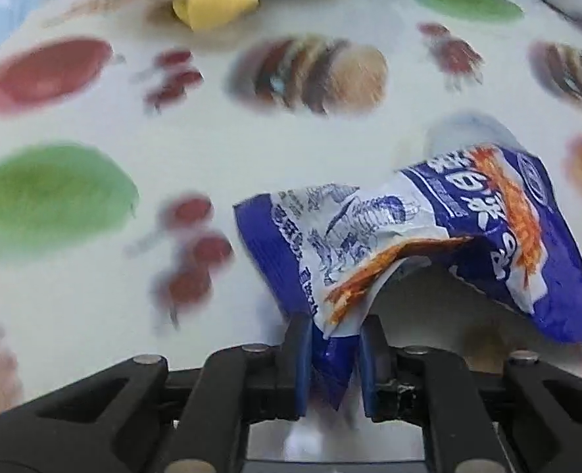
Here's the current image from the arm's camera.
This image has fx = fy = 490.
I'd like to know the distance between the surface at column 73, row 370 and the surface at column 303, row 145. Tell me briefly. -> Estimated: 16 cm.
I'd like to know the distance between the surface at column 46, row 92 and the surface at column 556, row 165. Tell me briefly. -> Estimated: 32 cm.
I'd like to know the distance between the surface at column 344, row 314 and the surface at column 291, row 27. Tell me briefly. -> Estimated: 27 cm.
